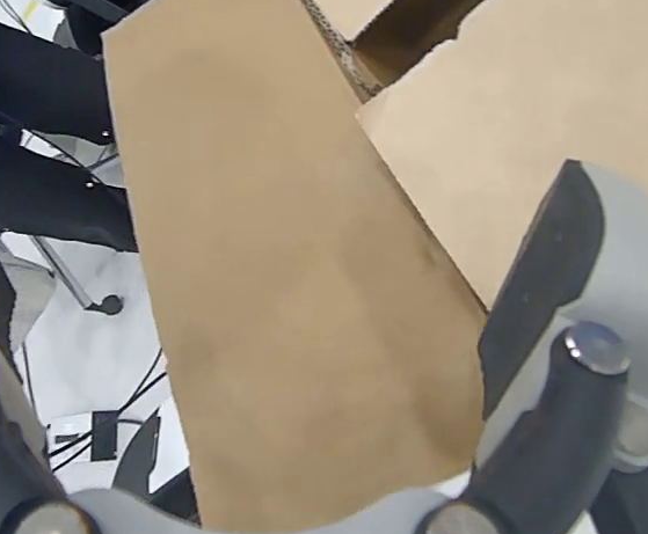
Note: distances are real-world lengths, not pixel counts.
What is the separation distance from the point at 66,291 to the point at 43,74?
0.866 meters

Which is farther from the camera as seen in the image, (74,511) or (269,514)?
(269,514)

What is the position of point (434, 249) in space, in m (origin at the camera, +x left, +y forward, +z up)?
(-0.037, 0.205, 0.006)

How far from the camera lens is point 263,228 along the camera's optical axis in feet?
0.769

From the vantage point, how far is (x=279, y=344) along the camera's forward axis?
0.715ft

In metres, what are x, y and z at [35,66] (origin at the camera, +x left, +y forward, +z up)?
(0.503, 0.888, 0.331)

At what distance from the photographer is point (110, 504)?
6.8cm

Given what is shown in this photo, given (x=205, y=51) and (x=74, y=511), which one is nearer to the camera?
(x=74, y=511)

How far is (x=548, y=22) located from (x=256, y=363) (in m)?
0.158

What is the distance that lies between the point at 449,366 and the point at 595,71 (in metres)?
0.103

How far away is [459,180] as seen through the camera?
19.4 centimetres

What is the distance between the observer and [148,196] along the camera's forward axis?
0.863 ft

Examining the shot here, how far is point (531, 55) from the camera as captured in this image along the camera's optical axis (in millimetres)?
180

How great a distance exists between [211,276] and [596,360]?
0.178 meters

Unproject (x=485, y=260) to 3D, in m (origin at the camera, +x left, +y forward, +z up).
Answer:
(-0.051, 0.188, 0.002)

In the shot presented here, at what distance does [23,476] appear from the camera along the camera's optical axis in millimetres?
71

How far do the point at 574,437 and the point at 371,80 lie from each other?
0.680ft

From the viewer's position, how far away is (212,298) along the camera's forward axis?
23.4 cm

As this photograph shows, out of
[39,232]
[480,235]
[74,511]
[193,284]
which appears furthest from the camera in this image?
[39,232]

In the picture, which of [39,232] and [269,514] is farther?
[39,232]

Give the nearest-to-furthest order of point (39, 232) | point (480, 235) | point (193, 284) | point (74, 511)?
point (74, 511) → point (480, 235) → point (193, 284) → point (39, 232)

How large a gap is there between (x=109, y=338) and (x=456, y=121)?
146.5 cm

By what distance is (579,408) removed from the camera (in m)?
0.078
